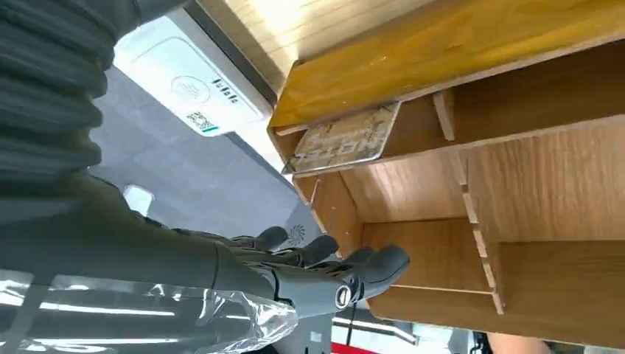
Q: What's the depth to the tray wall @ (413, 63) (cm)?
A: Around 15.3 cm
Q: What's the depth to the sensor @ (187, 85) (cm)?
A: Around 23.4 cm
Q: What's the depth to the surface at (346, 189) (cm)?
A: Around 26.1 cm
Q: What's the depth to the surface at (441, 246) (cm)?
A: Around 22.6 cm
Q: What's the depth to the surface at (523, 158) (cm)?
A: Around 18.6 cm
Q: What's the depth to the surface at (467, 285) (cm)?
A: Around 20.1 cm
